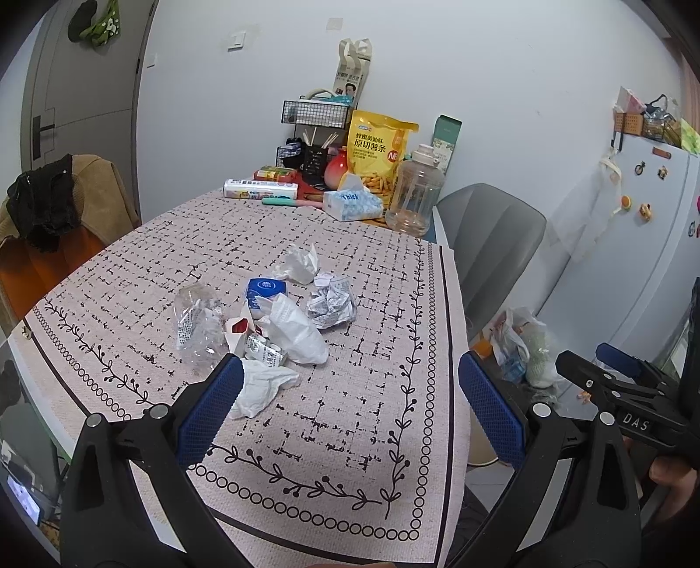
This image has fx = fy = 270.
**The tissue box at column 352, row 203 farther than the crumpled printed paper ball at column 331, row 302 by in m?**
0.308m

**Does the patterned tablecloth at column 341, row 402 lie beyond 0.5m of the camera? Write 1 for yes and 0 for no.**
0

**camera to the yellow snack bag at column 379, row 151 distance pls
Measure in m.**
0.741m

**How much more depth does the spot at pixel column 550, row 212 have than the spot at pixel column 257, row 278 in m?**
0.548m

**How far into the scene is the spot at pixel column 420, row 434, counting from the camera in m?**
0.246m

**Could you estimate how far the spot at pixel column 414, row 476 is from the camera in m?**
0.204m

**Which is nearer in depth, the spot at pixel column 194, row 441 or the spot at pixel column 533, row 130?**
the spot at pixel column 194, row 441

**Range to the spot at pixel column 501, row 291 in m?**
0.703m

